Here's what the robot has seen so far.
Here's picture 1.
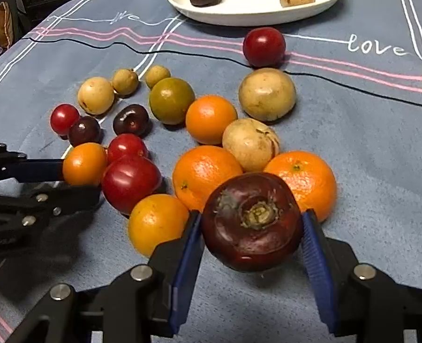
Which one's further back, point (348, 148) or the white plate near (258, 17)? white plate near (258, 17)
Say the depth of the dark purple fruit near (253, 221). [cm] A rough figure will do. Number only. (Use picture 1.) 11
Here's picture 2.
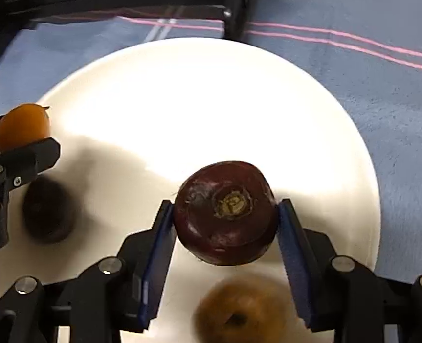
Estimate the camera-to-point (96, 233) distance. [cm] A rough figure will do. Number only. 18
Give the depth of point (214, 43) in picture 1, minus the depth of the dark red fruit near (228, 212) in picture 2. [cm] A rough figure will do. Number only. 20
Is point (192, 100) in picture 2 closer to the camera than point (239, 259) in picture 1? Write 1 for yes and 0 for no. 0
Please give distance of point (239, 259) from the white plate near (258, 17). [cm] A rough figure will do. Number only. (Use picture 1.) 27
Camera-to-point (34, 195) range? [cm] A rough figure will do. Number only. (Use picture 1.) 15
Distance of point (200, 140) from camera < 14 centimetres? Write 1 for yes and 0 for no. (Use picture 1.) 0
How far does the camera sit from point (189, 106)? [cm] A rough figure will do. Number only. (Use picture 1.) 21
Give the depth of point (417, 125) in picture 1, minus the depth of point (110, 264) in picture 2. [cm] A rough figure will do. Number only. 11
